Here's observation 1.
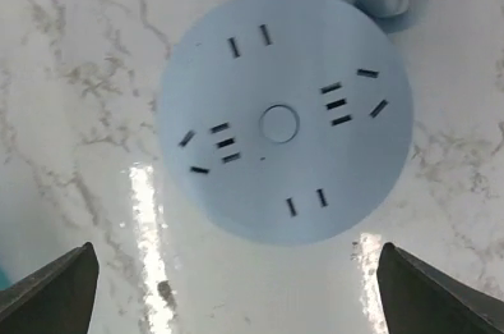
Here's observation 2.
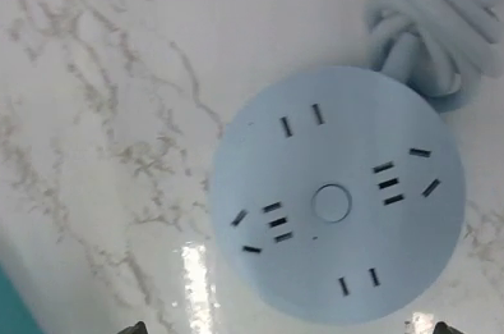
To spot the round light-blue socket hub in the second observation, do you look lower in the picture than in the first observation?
yes
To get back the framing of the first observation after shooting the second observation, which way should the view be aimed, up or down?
down
